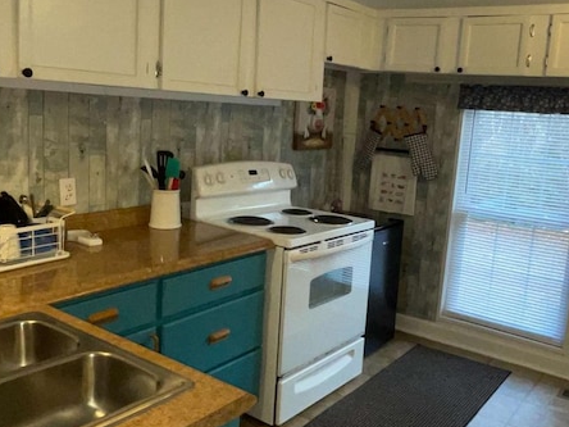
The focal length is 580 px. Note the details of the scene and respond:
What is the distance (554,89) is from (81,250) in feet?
9.10

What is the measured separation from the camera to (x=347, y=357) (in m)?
3.33

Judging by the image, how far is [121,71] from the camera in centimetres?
233

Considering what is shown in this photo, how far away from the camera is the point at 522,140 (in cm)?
364

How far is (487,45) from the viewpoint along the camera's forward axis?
331 centimetres

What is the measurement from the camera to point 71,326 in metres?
1.59

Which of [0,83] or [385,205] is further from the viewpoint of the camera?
[385,205]

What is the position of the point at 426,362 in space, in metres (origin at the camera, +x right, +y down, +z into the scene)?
(0.91, 0.95, 3.71)

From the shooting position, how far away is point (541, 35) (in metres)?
3.13

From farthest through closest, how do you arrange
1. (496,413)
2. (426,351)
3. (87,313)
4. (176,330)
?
(426,351) → (496,413) → (176,330) → (87,313)

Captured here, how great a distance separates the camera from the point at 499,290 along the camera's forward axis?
3.85m

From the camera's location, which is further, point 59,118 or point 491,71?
point 491,71

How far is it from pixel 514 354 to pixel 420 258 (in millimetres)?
883

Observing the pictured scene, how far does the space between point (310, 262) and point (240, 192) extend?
63 centimetres

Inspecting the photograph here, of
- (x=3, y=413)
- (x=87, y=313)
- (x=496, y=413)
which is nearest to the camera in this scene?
(x=3, y=413)

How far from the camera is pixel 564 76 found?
312 centimetres

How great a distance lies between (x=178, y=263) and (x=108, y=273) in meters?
0.30

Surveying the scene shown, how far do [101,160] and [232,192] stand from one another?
72 cm

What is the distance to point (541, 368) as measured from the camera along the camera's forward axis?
3.67 m

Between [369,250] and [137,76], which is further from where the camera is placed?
[369,250]

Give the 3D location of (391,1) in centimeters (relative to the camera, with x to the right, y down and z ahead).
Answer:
(63, -124, 336)

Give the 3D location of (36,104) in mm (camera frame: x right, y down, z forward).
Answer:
(-1010, -446, 2452)

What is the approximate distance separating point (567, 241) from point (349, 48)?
181 cm
